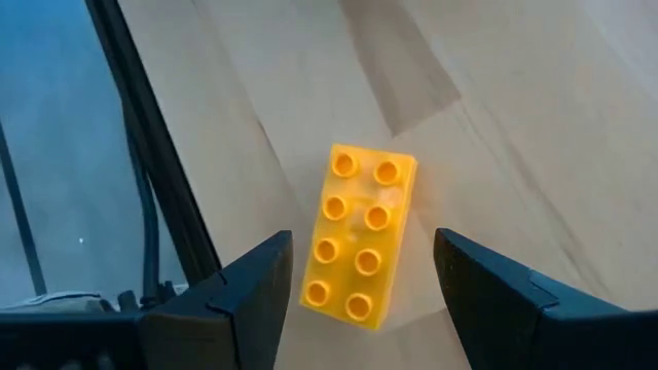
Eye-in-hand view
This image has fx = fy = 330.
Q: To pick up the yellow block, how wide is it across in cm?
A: 3.1
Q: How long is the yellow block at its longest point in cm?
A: 6.2
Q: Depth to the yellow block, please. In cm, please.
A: 11.8
